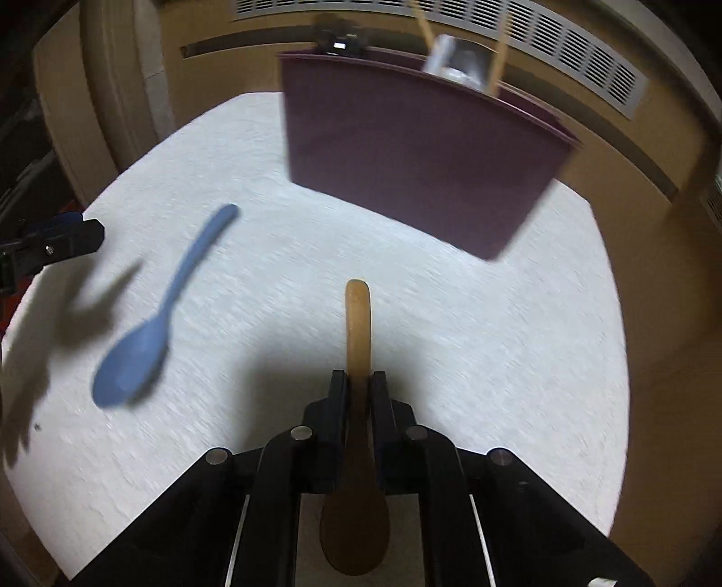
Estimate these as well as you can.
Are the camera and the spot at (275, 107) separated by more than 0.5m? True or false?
false
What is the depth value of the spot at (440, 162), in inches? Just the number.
5.4
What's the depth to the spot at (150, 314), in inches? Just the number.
5.4
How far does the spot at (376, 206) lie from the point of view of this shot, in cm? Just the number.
18.8
